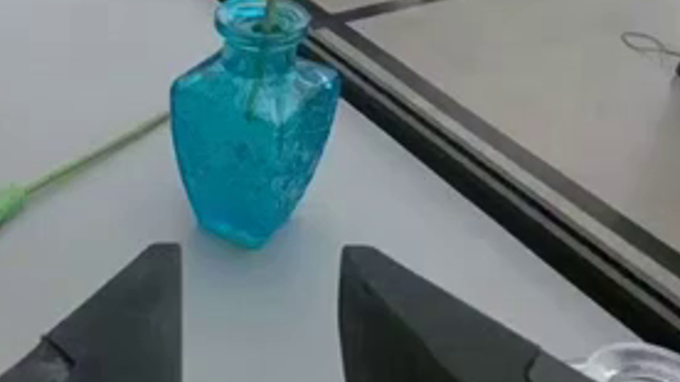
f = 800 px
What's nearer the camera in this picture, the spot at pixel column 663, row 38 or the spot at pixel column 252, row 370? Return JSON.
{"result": "spot at pixel column 252, row 370"}
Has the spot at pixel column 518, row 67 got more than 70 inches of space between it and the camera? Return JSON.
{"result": true}
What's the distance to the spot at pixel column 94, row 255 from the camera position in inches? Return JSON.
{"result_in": 16.1}
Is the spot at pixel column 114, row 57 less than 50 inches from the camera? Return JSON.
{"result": true}
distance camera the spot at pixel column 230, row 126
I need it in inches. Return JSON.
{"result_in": 15.0}
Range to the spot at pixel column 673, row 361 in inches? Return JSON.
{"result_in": 11.2}
